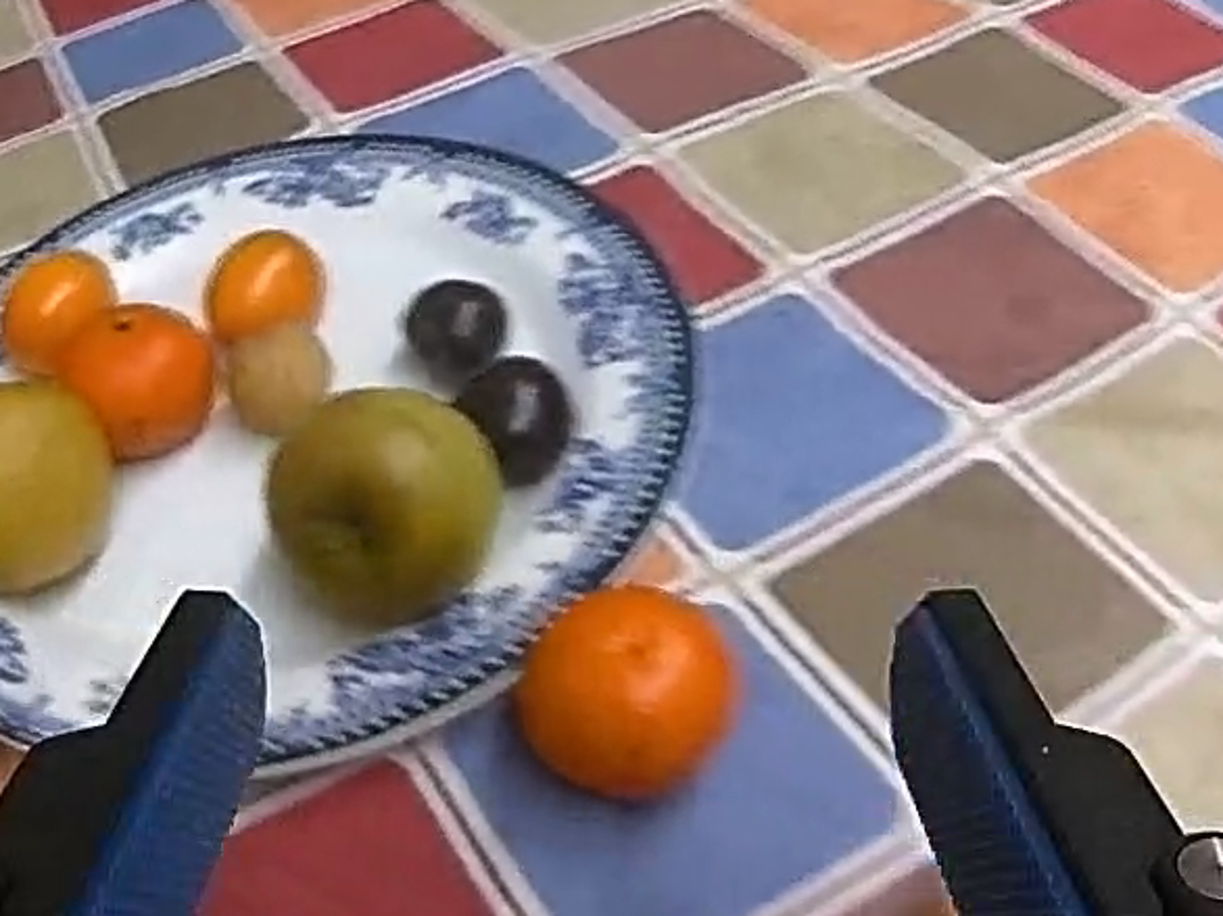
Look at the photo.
To set a sponge in the opposite half of the image from the greenish-yellow fruit seen at column 7, row 474, should the robot put it in the left or right half?
Answer:
right
If the photo were read like a map with north at the top, which of the greenish-yellow fruit seen at column 7, row 474 or the orange seen at column 620, row 702 would be further south?
Answer:
the orange
If the orange seen at column 620, row 702 were slid straight toward the greenish-yellow fruit seen at column 7, row 474, would it move left or right across the image?
Answer:
left
